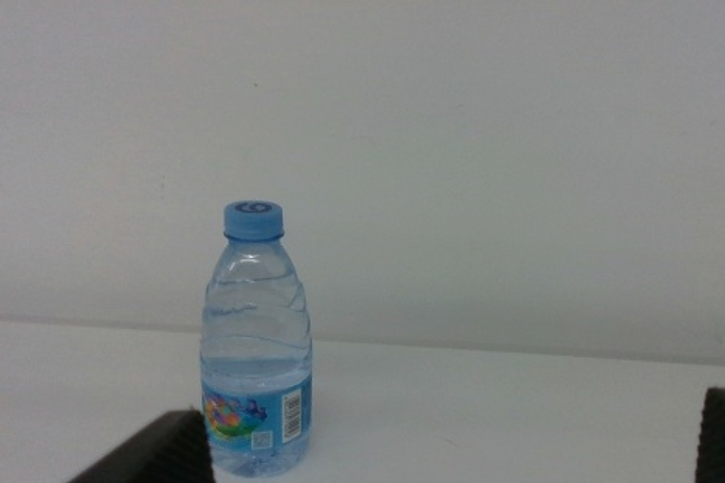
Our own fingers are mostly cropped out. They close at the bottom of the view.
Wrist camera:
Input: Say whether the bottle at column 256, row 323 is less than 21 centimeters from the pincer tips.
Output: no
